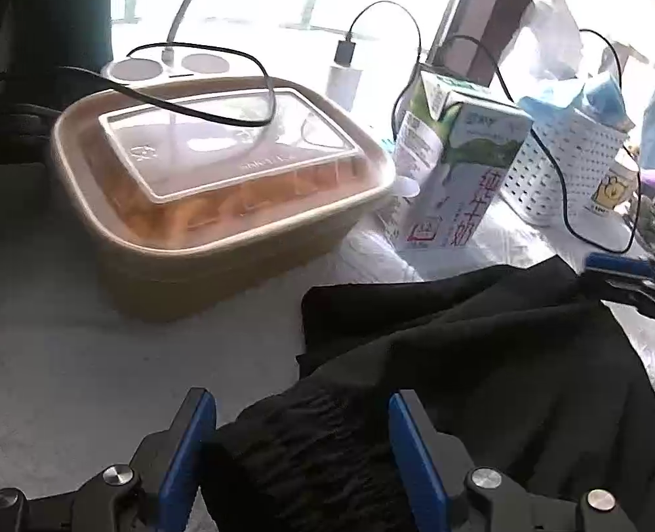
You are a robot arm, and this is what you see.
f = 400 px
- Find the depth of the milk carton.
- 22.1 cm
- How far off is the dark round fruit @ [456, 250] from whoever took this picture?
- This photo doesn't show any dark round fruit.
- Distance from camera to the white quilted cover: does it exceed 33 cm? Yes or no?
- I don't see a white quilted cover.
